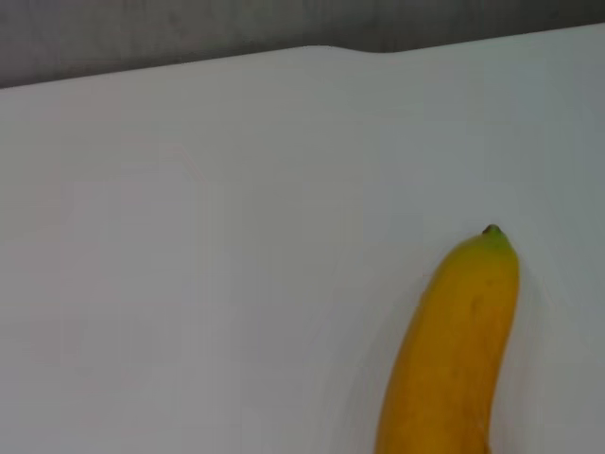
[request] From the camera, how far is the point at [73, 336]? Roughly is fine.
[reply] about 10 in
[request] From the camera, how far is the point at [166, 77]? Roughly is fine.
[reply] about 15 in
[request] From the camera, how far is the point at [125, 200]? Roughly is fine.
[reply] about 12 in
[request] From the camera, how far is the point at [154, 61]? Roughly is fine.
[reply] about 15 in
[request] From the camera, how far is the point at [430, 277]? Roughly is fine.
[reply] about 10 in
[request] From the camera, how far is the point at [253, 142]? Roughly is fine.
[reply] about 13 in
